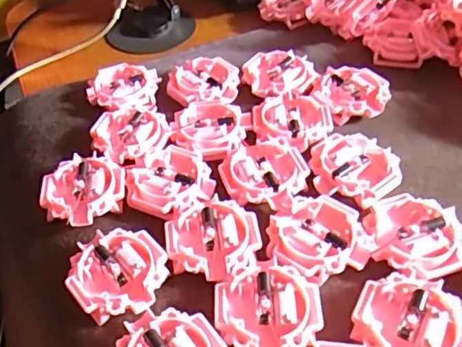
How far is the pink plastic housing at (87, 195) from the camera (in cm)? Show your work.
Edge pixels: (39, 192), (125, 191)
True span ≈ 5.5 cm
Span in the image = sqrt((125 - 39)^2 + (192 - 191)^2) = 86 px
Focal length ≈ 540 px
Distance from the camera = focal length * true span / span in the image = 540 * 5.5 / 86 = 34.5 cm
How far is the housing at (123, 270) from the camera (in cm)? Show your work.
Edge pixels: (67, 276), (168, 276)
True span ≈ 5.6 cm
Span in the image = 168 - 67 = 101 px
Distance from the camera = focal length * true span / span in the image = 540 * 5.6 / 101 = 29.9 cm
